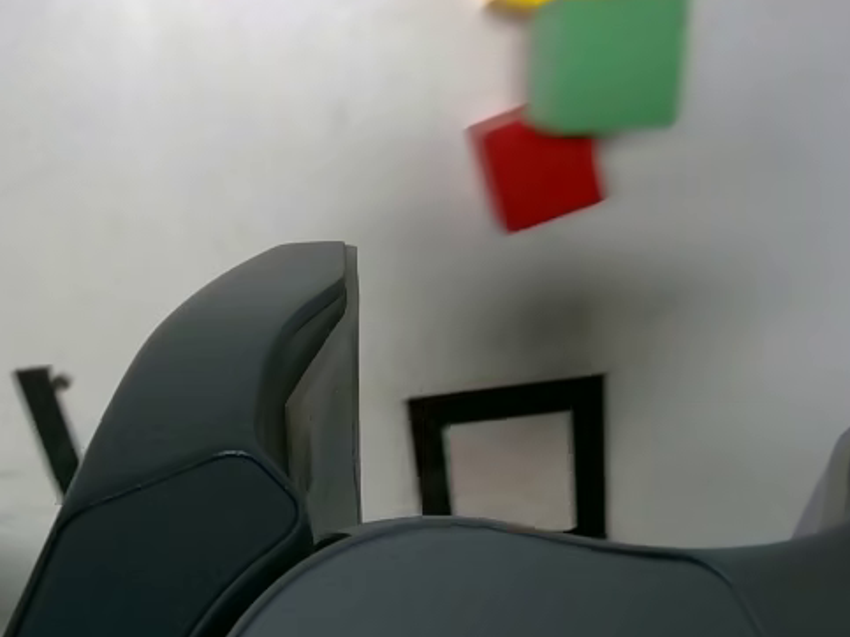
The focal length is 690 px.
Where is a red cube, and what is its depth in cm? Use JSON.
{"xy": [535, 171], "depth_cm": 27.0}
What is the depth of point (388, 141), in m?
0.29
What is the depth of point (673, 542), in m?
0.36
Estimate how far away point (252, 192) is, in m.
0.30
